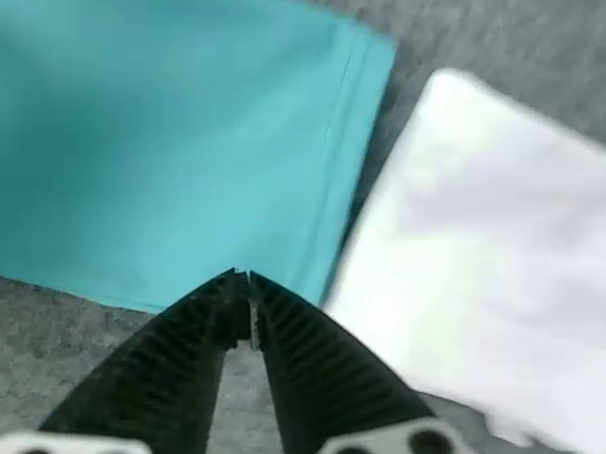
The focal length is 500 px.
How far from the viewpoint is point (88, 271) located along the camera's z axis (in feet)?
0.717

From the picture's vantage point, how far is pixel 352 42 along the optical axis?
21.8 centimetres

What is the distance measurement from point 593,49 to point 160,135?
0.670ft

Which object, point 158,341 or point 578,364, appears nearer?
point 158,341

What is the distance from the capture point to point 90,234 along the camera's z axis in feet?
0.708

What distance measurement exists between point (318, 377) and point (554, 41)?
0.213m

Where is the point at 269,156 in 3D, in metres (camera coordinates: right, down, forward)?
(-0.015, -0.031, 0.220)

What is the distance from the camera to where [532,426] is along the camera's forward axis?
0.231 meters

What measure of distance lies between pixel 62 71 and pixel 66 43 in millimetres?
12

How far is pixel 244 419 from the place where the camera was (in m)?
0.244

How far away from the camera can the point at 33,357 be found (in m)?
0.225

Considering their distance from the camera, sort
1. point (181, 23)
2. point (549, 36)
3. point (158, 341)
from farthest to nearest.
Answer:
point (549, 36)
point (181, 23)
point (158, 341)

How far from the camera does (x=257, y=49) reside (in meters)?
0.212

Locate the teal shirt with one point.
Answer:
[146, 127]

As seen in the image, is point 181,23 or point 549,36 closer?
point 181,23

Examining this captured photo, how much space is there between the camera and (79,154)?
8.24 inches

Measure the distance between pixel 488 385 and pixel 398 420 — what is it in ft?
0.527

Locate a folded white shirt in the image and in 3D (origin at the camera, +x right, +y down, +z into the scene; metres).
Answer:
(494,280), at (0.087, 0.024, 0.230)

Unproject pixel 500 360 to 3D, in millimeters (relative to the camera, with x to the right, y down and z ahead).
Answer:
(89, 60, 230)
